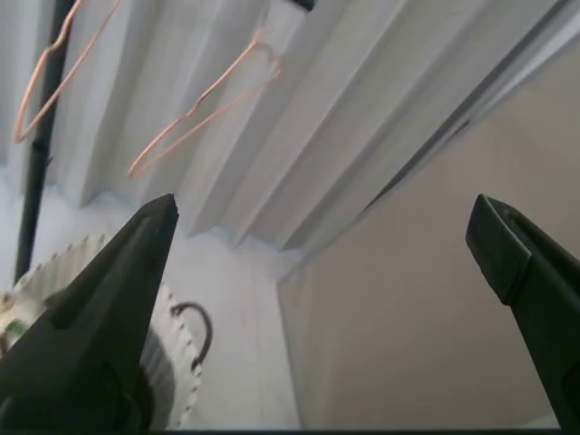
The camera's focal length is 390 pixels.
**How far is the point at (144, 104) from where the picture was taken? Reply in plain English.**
The distance between the lens and the point at (144, 104) is 121.0cm.

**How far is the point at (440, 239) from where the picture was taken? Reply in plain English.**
The distance between the lens and the point at (440, 239) is 112.7cm.

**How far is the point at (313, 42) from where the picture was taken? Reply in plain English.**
The distance between the lens and the point at (313, 42) is 112.8cm.

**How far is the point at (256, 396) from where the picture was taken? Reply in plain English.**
The distance between the lens and the point at (256, 396) is 133.3cm.

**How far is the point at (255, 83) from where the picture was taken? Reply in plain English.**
The distance between the lens and the point at (255, 83) is 119.0cm.

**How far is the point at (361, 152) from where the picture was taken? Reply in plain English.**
The distance between the lens and the point at (361, 152) is 143.5cm.

